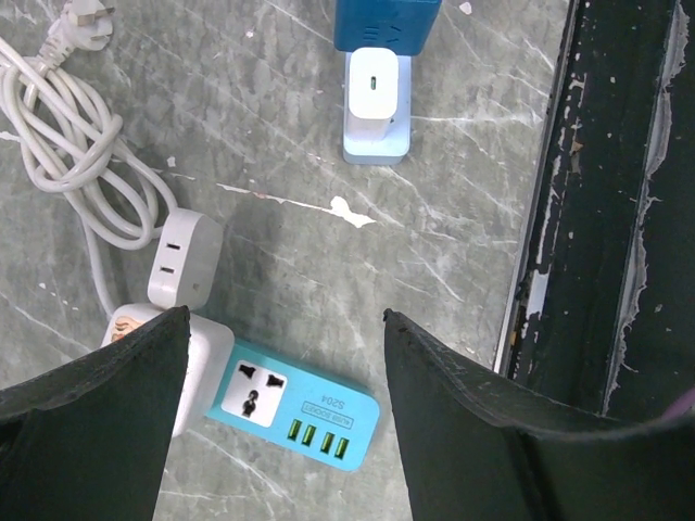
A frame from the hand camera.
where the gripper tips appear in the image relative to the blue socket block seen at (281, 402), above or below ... above
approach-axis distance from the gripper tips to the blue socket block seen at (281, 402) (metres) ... 0.037
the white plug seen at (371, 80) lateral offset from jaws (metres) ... right by 0.043
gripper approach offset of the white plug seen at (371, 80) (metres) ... 0.171
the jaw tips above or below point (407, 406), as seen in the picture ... above
